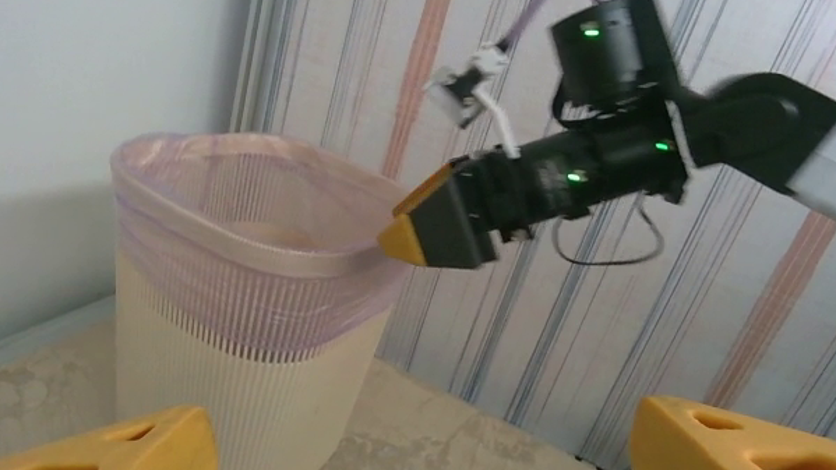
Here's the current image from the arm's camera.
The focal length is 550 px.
Operator: How far should you strafe to line up with the bin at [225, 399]?
Robot: Left 15.4cm
Operator: After going 20cm forward, am I still short of the bin? Answer yes or no.
Robot: Yes
